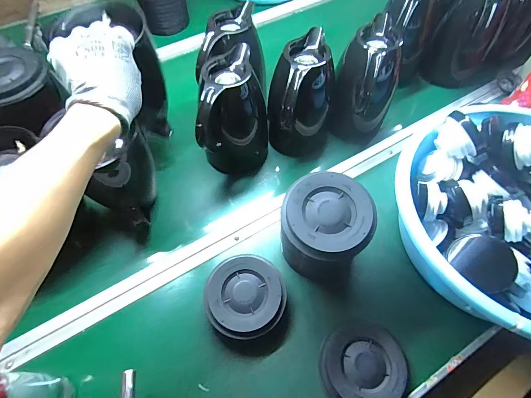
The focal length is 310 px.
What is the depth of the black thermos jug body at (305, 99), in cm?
56.7
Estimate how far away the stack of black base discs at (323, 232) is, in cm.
45.8
